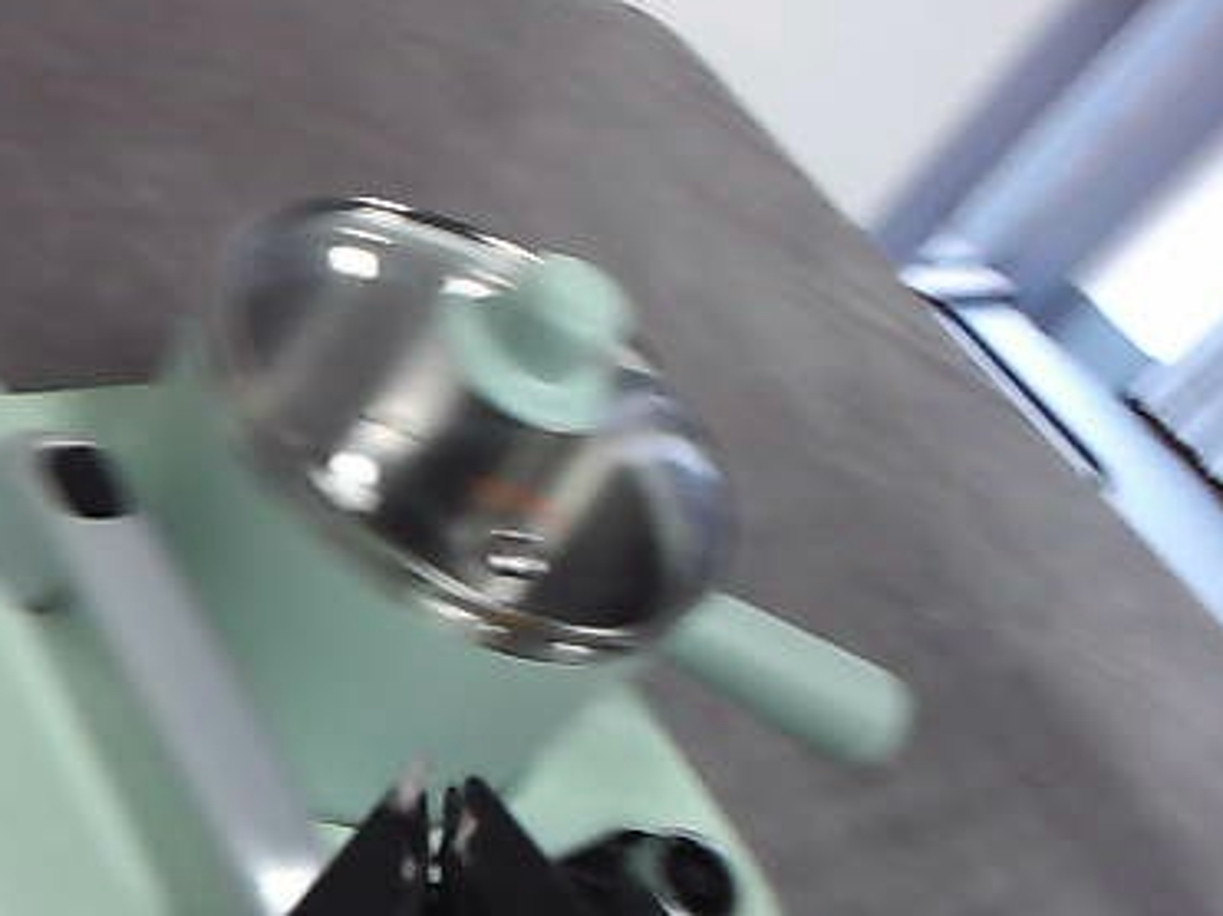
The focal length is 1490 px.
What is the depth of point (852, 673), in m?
0.445
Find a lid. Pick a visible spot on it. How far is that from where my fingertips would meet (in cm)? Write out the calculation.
Where the fingertips would meet: pixel (449, 831), depth ≈ 12.3 cm
Lid: pixel (436, 387), depth ≈ 37.9 cm
Ahead = object depth - fingertip depth = 37.9 - 12.3 = 25.6 cm
Right of the fingertips ≈ -0.1 cm
Down from the fingertips ≈ -5.1 cm
Total distance = √(ahead² + right² + down²) = √(25.6² + (-0.1)² + (-5.1)²) = 26.1 cm
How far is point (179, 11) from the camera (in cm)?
76.7
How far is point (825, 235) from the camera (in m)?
1.008
